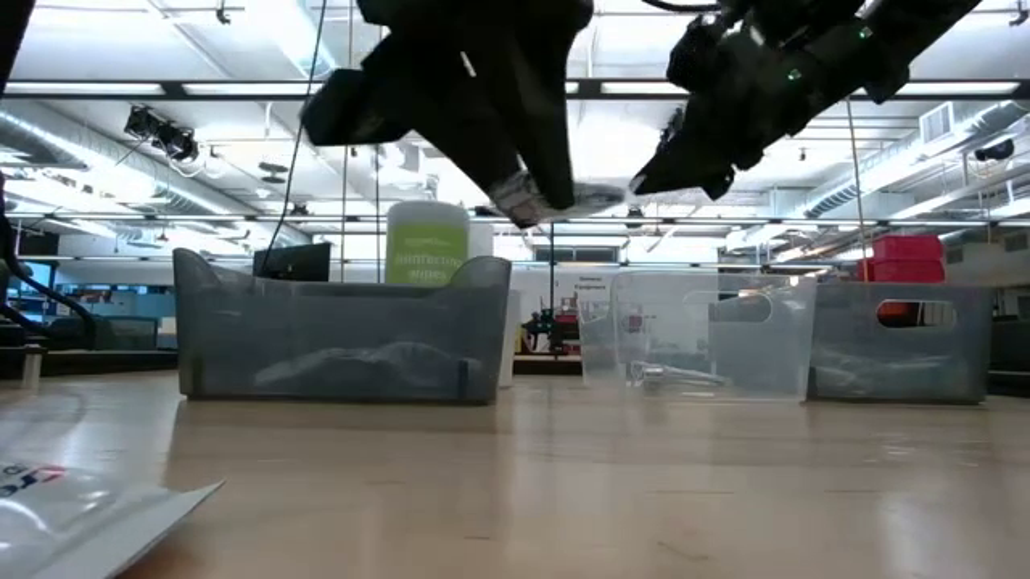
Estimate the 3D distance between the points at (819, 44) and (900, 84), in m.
0.067
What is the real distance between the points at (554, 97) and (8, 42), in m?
0.406
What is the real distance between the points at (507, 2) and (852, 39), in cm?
33.9
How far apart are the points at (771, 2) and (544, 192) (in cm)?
32.9
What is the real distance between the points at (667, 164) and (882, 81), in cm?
17.5
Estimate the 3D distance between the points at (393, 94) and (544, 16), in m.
0.065
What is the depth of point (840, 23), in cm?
39.1
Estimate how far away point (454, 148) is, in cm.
20.8
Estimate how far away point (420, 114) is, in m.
0.206
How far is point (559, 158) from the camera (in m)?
0.204
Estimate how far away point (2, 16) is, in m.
0.351
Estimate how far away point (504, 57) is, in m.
0.177
